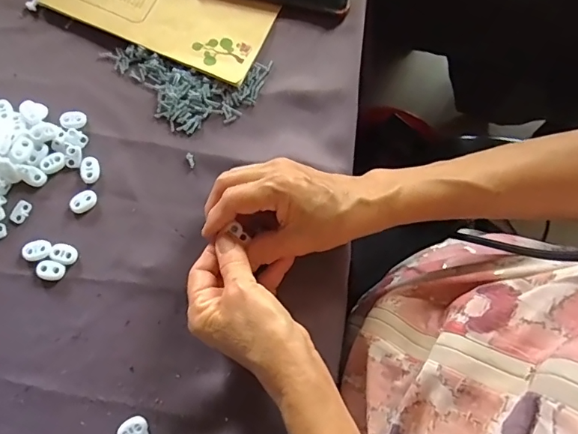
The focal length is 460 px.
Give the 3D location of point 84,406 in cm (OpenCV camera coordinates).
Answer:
(-15.7, 14.4, 34.5)

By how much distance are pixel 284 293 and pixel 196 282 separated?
0.08m

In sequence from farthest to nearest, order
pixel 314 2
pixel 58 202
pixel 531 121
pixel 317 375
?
pixel 531 121 → pixel 314 2 → pixel 58 202 → pixel 317 375

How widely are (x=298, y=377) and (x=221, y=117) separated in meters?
0.23

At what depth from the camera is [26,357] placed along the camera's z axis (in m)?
0.35

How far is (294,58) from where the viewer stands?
0.42m

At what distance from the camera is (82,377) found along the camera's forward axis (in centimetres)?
34.8

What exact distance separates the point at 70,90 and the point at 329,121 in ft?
0.77

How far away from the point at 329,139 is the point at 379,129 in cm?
56.5

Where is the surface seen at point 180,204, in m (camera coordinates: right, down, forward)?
(-0.093, -0.011, 0.383)

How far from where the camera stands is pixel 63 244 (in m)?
0.36

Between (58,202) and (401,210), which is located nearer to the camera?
(401,210)

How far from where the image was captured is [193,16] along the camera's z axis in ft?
1.35

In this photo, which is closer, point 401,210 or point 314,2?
point 401,210

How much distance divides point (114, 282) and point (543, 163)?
1.086ft

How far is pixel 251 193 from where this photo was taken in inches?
12.58

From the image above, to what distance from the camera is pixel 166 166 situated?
387 mm

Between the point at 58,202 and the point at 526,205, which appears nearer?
the point at 526,205

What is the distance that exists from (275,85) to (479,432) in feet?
0.98

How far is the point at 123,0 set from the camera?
40.8 centimetres

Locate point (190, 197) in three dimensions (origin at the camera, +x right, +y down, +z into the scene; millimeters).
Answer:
(-84, -17, 384)

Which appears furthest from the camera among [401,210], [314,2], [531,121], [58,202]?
[531,121]

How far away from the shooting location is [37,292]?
1.171 feet
